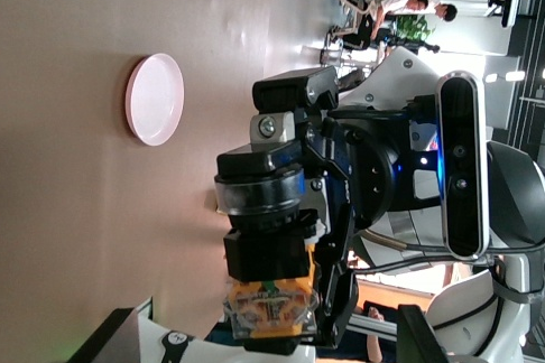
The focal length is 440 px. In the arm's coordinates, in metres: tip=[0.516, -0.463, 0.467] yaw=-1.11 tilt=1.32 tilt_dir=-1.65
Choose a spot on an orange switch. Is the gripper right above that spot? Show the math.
Orange switch: pixel (273, 307)
Spot straight below the gripper: (271, 313)
Error right in the image ≈ -0.007 m
Error up in the image ≈ 0.015 m
Image right, in the arm's axes = (cos(yaw), sin(yaw)) = (cos(-1.11), sin(-1.11)) = (0.445, -0.896)
Image up, in the arm's axes = (-sin(yaw), cos(yaw)) = (0.896, 0.445)
Move = error right × image right + error up × image up = -0.007 × (0.445, -0.896) + 0.015 × (0.896, 0.445) = (0.010, 0.013) m
Goal = tip + move = (0.516, -0.463) + (0.010, 0.013) = (0.526, -0.450) m
Length of the move = √(0.010² + 0.013²) = 0.016 m
Lined up (within 0.02 m)? 0.016 < 0.02, so yes
